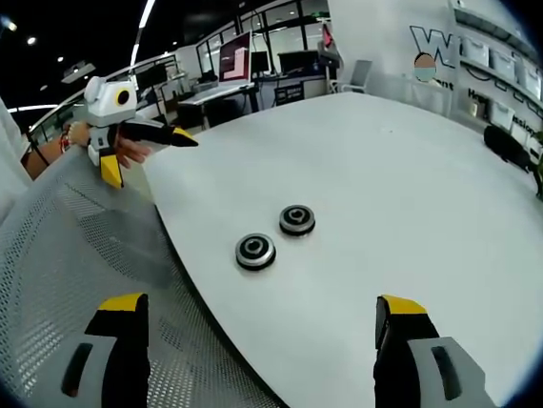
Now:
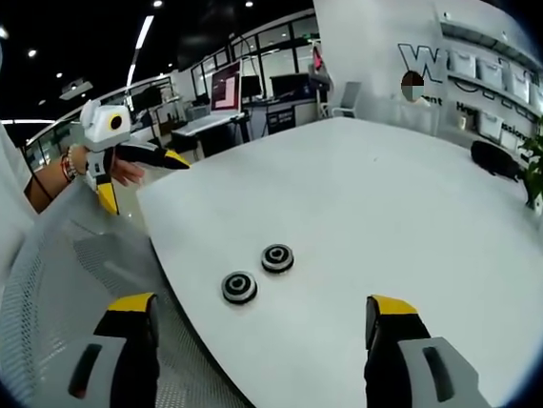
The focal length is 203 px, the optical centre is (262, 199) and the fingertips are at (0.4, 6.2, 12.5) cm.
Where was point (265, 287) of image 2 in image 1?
[283, 251]
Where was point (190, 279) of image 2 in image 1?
[199, 246]
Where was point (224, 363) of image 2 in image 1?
[237, 341]
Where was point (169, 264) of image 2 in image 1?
[176, 231]
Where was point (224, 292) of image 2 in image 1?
[238, 256]
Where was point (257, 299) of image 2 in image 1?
[275, 265]
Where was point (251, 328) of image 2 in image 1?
[266, 300]
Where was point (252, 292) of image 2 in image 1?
[270, 257]
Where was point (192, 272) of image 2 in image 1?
[202, 238]
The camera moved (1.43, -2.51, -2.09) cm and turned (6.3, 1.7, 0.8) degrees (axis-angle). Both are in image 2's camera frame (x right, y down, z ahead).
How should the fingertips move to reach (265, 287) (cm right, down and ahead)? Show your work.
Match in image 1: (283, 251)
Lens distortion: too large to triangulate
Estimated depth ≈ 23.9 cm
Right of the camera ≈ 0.3 cm
Down from the camera ≈ 11.1 cm
From the fingertips = (right, down, depth) - fingertips = (0.3, 11.1, 23.9) - (0.4, 6.2, 12.5) = (-0.1, 4.9, 11.4) cm
If I closed now, would that point be between the fingertips? no
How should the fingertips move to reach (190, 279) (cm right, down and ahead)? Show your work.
Match in image 1: (199, 246)
Lens distortion: too large to triangulate
Estimated depth ≈ 25.9 cm
Right of the camera ≈ -10.4 cm
Down from the camera ≈ 11.5 cm
From the fingertips = (right, down, depth) - fingertips = (-10.4, 11.5, 25.9) - (0.4, 6.2, 12.5) = (-10.8, 5.3, 13.4) cm
If I closed now, would that point be between the fingertips? no
